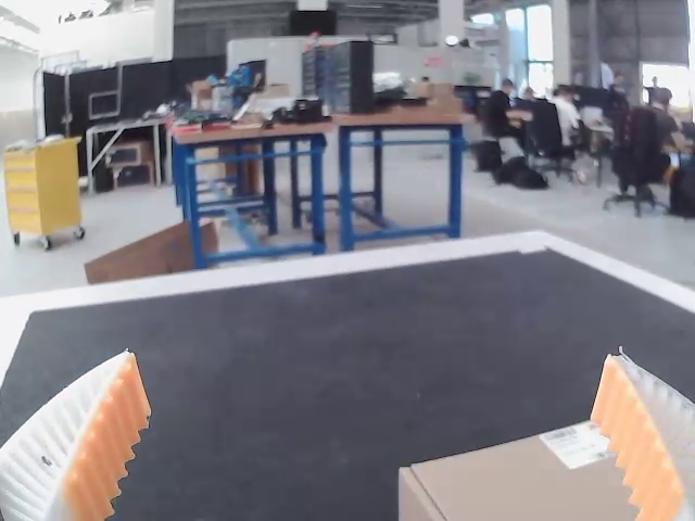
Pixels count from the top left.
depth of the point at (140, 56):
23.0 feet
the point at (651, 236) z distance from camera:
14.8 feet
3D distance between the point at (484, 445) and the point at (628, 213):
17.9 feet
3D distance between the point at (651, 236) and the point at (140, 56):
21.4 feet
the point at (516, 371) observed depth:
2.2 feet
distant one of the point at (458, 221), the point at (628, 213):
the point at (628, 213)
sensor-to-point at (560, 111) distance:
20.3 feet
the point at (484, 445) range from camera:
1.7 feet
